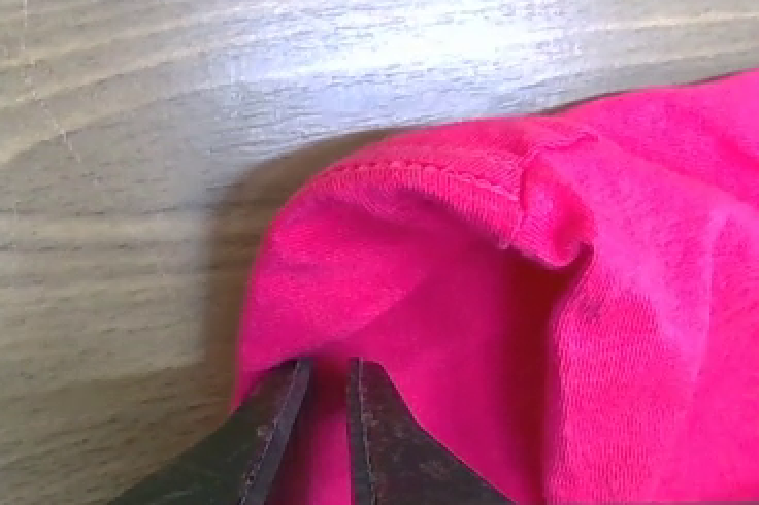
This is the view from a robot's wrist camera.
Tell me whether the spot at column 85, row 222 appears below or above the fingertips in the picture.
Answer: Above.
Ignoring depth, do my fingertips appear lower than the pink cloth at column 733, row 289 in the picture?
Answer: Yes.
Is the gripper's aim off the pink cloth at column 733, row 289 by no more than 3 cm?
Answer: No.
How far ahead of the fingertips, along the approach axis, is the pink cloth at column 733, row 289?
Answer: 25 mm.
